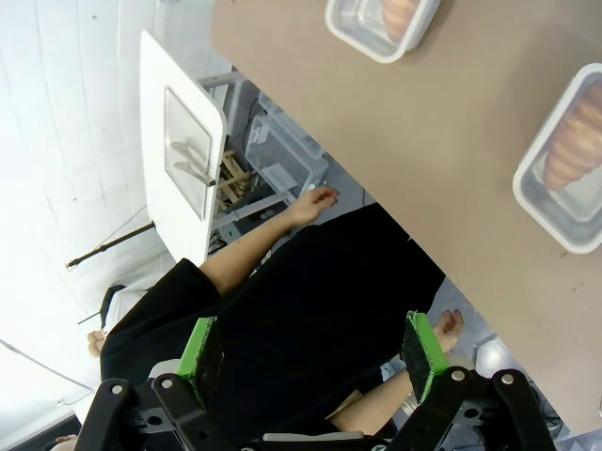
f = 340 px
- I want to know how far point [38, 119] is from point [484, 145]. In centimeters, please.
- 175.2 cm
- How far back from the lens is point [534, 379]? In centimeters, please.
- 45.2 cm
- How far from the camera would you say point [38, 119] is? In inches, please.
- 48.0 in
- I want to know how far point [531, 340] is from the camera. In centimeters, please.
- 43.8 cm
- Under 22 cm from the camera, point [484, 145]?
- no
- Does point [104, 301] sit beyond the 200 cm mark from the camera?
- yes
